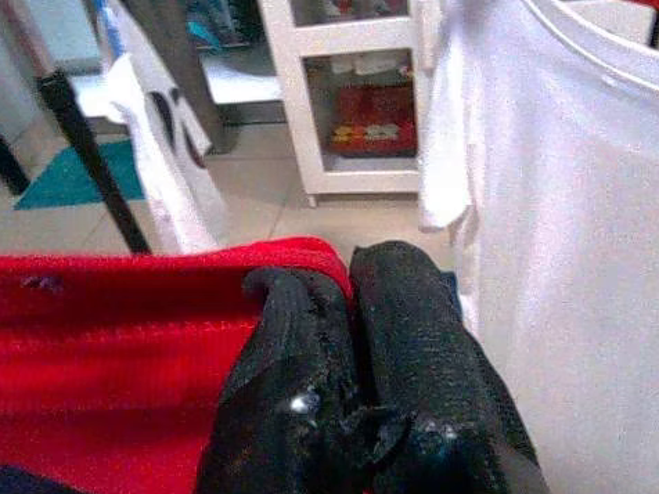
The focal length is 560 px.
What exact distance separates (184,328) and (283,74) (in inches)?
47.18

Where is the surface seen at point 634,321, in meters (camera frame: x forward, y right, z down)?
(0.415, 0.221, 0.054)

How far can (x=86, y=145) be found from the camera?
575 millimetres

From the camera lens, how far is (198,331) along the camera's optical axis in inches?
3.93

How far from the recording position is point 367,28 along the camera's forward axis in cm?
112.7

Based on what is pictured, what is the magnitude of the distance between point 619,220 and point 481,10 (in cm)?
18.3

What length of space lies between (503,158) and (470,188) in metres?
0.072

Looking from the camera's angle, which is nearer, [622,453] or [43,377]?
[43,377]

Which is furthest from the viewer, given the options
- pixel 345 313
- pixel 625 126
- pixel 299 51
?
pixel 299 51

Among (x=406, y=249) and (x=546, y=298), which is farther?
(x=546, y=298)

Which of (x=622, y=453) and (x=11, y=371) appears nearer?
(x=11, y=371)

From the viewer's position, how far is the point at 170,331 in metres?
0.100

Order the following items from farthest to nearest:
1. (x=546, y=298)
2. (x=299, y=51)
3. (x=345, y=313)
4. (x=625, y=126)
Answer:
(x=299, y=51) → (x=546, y=298) → (x=625, y=126) → (x=345, y=313)

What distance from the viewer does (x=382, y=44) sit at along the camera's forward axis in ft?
3.762

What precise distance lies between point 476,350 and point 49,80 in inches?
22.04

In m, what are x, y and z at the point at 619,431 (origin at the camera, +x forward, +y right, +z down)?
(0.493, 0.248, 0.157)

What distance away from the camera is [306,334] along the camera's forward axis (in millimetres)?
68

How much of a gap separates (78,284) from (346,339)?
49mm

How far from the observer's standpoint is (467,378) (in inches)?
2.49

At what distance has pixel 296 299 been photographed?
7.6 centimetres

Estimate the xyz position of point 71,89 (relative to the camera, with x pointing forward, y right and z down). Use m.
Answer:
(0.539, -0.256, -0.156)

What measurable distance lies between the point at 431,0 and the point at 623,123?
812 millimetres

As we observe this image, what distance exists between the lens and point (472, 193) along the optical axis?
1.773ft
